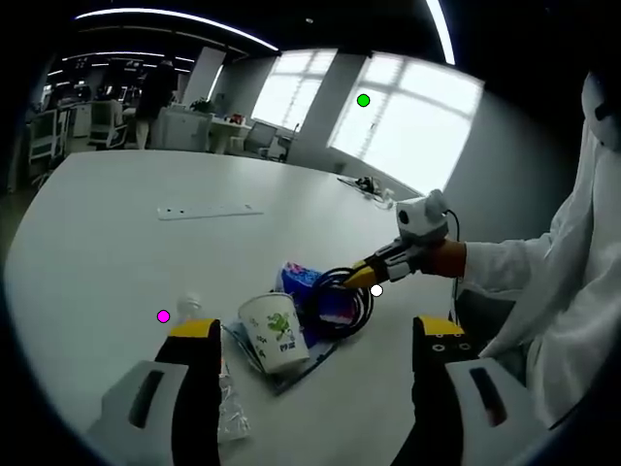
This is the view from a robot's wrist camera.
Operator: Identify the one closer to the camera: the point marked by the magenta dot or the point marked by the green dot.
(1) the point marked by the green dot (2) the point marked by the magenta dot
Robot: (2) the point marked by the magenta dot
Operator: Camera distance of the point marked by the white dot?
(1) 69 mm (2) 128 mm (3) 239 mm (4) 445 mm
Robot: (4) 445 mm
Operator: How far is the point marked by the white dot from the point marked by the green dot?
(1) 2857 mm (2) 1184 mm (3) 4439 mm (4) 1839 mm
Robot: (1) 2857 mm
